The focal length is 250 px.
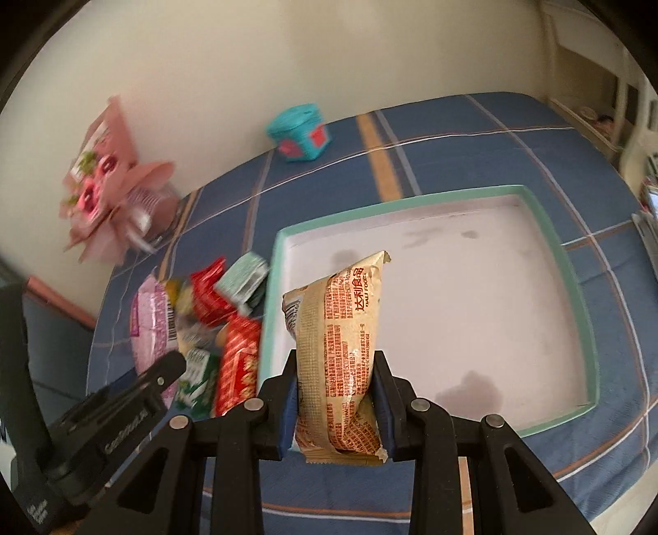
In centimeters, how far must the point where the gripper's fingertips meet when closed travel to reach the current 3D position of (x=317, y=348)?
3.9

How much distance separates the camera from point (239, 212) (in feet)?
1.30

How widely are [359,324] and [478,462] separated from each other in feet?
0.23

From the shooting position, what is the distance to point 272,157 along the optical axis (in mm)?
455

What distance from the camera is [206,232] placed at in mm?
413

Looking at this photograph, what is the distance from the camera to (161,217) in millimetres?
460

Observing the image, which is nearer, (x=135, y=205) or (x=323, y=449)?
(x=323, y=449)

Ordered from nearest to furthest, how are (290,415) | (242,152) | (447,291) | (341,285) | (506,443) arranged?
(506,443)
(290,415)
(341,285)
(447,291)
(242,152)

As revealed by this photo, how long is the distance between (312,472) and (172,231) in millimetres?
557

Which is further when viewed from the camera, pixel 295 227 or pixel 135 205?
pixel 135 205

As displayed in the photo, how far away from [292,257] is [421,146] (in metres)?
0.25

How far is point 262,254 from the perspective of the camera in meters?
0.33

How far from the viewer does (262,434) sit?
66mm

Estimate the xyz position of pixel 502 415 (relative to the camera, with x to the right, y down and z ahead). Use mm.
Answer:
(138, 102, 153)

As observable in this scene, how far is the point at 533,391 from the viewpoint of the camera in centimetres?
15.0

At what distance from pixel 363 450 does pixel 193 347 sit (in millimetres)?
247

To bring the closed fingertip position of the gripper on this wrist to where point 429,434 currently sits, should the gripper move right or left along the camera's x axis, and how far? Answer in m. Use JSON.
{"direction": "right", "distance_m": 0.026}

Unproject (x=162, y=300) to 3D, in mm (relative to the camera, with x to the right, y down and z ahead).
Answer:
(-130, 8, 161)

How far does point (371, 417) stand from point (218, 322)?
0.26 metres

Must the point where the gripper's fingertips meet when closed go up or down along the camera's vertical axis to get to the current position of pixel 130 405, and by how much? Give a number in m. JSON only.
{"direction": "down", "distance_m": 0.019}

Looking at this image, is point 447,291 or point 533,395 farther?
point 447,291

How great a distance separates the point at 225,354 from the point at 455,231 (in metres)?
0.27

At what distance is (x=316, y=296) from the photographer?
0.10 m

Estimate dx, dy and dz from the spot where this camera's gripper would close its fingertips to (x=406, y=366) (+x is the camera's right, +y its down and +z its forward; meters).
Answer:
(0.061, 0.029, 0.075)

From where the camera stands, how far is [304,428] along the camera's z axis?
9.0 centimetres

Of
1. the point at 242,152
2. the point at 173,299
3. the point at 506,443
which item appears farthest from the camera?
the point at 242,152

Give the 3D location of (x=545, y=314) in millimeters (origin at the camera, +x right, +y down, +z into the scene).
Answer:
(194, 22, 171)
